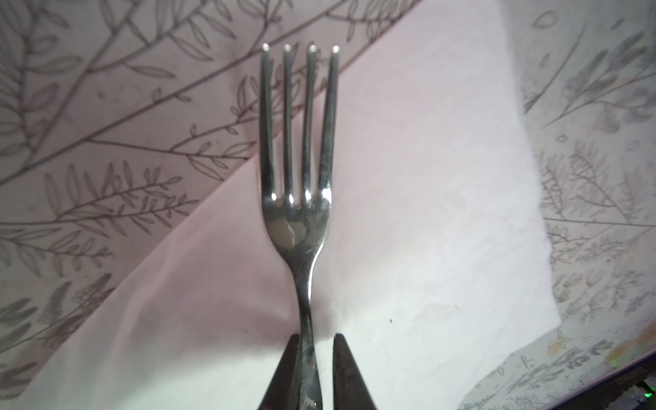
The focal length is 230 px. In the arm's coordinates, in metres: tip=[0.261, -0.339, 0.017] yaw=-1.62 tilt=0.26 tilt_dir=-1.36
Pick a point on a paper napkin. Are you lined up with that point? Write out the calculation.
Paper napkin: pixel (426, 212)
Where the gripper would land: (313, 337)
Error right in the image ≈ 0.045 m
Error up in the image ≈ 0.050 m
Image right, in the arm's axes = (cos(yaw), sin(yaw)) = (cos(-1.62), sin(-1.62)) = (-0.049, -0.999)
Image up, in the arm's axes = (-sin(yaw), cos(yaw)) = (0.999, -0.049)
Move = error right × image right + error up × image up = 0.045 × (-0.049, -0.999) + 0.050 × (0.999, -0.049) = (0.048, -0.047) m
Target = tip + move = (0.261, -0.339) + (0.048, -0.047) = (0.309, -0.386) m
Distance to move = √(0.048² + (-0.047)²) = 0.067 m
Lined up (within 0.02 m)? 0.067 ≥ 0.02, so no
